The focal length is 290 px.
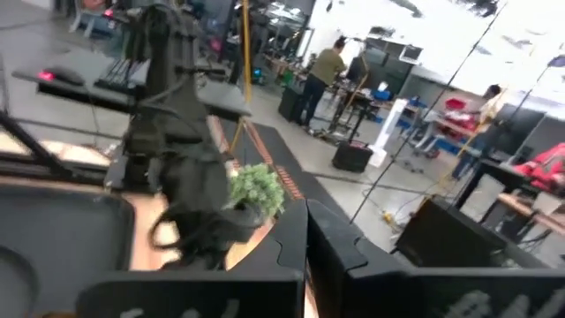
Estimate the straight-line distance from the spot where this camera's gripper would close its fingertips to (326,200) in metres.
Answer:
2.559

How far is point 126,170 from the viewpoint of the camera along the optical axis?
66.5cm

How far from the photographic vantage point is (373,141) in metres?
4.536

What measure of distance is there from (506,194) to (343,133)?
240.6 centimetres

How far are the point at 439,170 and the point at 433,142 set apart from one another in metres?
0.445

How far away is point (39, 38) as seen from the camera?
3.417 metres

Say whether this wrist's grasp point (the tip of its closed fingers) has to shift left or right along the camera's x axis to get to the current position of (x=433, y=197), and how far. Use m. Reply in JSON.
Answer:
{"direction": "right", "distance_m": 1.154}

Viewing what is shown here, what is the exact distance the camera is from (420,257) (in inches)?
80.61

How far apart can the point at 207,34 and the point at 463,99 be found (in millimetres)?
4637

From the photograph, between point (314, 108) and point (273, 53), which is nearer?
point (314, 108)

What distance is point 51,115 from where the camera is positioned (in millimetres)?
2295

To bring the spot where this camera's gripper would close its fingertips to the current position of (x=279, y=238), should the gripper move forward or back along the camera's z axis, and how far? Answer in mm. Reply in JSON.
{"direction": "back", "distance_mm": 37}

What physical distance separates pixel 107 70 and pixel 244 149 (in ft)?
6.076

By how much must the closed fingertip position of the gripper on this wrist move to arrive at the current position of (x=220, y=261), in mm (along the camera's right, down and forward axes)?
(-88, 110, 255)

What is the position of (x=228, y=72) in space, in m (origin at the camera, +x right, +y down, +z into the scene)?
(-0.262, -0.440, 1.418)

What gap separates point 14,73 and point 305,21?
460.9 centimetres

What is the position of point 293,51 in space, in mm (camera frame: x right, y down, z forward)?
(222, -1901, 4933)

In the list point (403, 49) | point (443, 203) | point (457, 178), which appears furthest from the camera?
point (403, 49)

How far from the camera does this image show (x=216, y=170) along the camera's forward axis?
355 millimetres

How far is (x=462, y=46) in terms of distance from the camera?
167.67 inches

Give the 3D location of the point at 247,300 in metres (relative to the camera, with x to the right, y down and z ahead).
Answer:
(-0.004, 0.017, 0.034)

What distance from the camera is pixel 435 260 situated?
6.350ft

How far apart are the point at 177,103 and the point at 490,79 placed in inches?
202.76

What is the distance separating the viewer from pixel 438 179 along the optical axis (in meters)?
4.313

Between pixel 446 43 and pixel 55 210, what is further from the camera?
pixel 446 43

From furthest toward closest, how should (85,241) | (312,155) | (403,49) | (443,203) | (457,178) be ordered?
(403,49), (457,178), (312,155), (443,203), (85,241)

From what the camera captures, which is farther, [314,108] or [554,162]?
[314,108]
